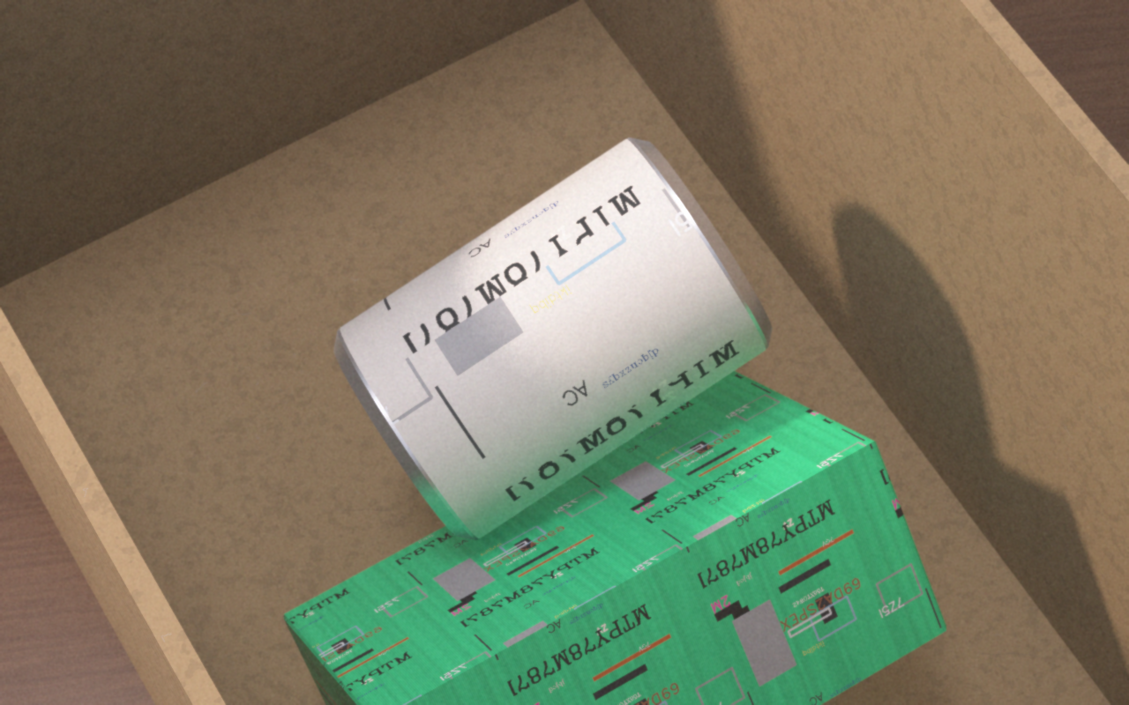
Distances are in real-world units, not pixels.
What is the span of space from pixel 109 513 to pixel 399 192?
1.029ft

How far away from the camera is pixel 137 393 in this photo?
0.83 metres

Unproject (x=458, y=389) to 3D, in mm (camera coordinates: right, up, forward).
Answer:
(-30, -10, 695)

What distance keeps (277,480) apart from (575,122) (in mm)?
170

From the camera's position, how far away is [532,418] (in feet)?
2.29

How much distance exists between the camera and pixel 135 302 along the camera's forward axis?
0.85 m

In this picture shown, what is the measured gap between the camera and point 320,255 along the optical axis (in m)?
0.85

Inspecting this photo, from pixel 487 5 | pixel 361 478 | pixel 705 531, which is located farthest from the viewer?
pixel 487 5

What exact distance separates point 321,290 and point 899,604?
0.24 metres

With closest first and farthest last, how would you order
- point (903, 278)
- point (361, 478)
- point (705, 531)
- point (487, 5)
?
point (705, 531)
point (903, 278)
point (361, 478)
point (487, 5)

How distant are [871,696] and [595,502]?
0.12 meters

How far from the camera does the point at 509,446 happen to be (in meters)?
0.70

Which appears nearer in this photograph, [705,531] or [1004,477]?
[705,531]

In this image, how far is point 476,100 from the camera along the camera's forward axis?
2.904ft

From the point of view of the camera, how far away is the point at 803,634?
70.0cm

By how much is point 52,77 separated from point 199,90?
61mm

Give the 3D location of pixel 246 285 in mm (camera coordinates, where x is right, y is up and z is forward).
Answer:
(-108, 23, 850)

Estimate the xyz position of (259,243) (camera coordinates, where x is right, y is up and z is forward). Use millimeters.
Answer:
(-105, 37, 858)

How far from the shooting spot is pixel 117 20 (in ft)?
2.53

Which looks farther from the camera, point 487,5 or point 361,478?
point 487,5

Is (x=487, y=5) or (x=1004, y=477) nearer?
(x=1004, y=477)

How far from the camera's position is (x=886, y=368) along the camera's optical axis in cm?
80.9

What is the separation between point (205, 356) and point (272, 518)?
0.07m
